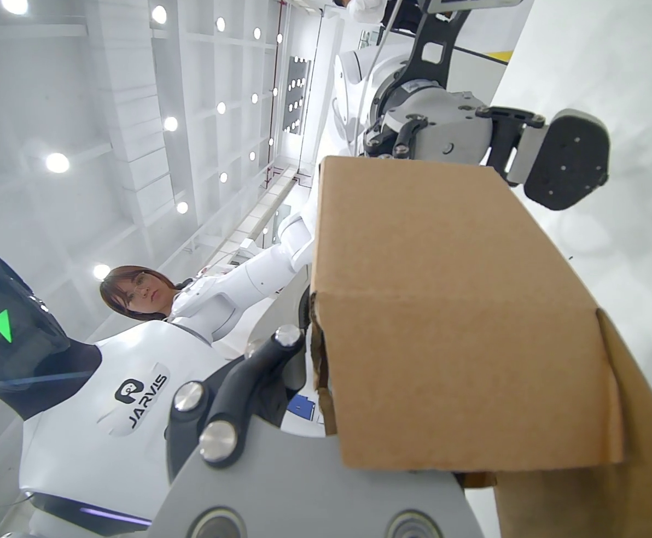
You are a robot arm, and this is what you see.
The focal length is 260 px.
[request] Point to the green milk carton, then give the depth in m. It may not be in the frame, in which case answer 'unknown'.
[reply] unknown
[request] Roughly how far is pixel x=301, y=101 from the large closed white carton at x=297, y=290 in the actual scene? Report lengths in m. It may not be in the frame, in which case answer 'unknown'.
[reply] unknown
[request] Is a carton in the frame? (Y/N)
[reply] Y.
